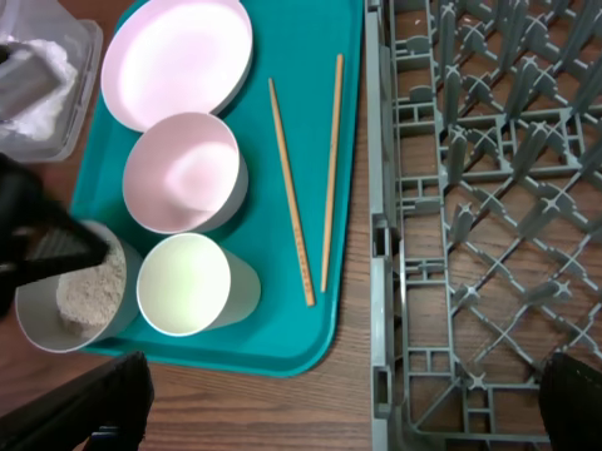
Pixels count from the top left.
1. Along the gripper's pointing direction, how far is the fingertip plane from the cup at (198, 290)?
about 7.7 inches
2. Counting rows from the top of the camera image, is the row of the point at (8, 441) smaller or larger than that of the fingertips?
larger
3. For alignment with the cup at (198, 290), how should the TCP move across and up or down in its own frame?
left by 4.5 inches / down by 4.3 inches
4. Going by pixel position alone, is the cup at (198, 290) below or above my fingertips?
above
